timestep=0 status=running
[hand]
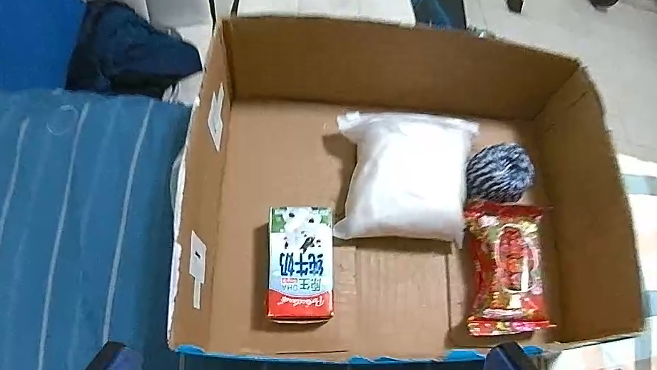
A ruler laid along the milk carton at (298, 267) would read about 3.5 in.
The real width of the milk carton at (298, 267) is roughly 1.9 in.
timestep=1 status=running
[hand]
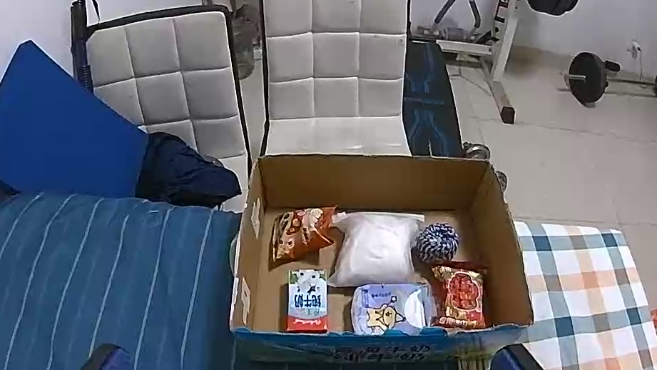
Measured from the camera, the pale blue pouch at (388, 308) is 21.0 in away.
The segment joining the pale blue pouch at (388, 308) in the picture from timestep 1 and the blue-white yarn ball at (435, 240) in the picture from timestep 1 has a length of 4.4 in.
